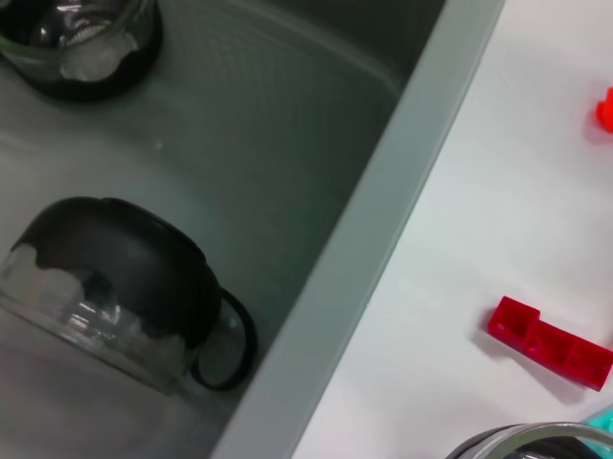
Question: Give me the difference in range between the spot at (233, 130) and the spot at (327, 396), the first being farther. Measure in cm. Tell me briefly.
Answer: by 3.8 cm

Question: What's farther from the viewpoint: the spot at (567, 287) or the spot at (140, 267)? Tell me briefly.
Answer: Looks like the spot at (567, 287).

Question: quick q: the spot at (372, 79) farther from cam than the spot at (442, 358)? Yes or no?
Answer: yes

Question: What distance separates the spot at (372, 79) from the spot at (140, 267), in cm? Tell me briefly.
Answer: Roughly 16.3 cm in a straight line.

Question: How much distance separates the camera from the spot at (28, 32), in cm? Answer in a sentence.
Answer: It's roughly 27.7 cm from the lens.

